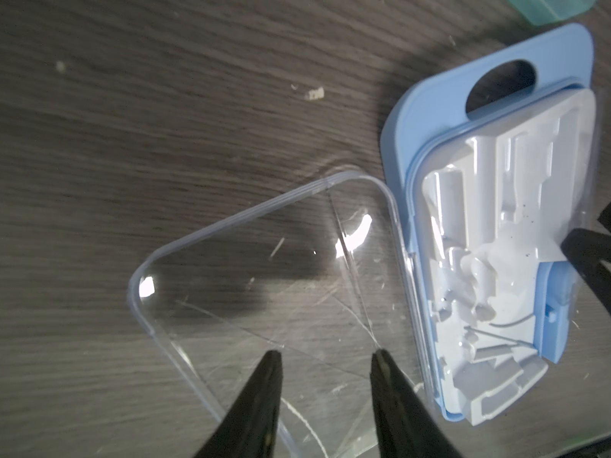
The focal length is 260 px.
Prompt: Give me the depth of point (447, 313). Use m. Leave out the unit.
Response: 0.124

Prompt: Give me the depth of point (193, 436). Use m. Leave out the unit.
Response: 0.128

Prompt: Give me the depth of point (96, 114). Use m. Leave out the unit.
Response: 0.078

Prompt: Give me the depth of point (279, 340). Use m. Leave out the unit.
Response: 0.124

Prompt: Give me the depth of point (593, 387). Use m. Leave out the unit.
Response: 0.270

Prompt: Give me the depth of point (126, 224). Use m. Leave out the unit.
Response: 0.090

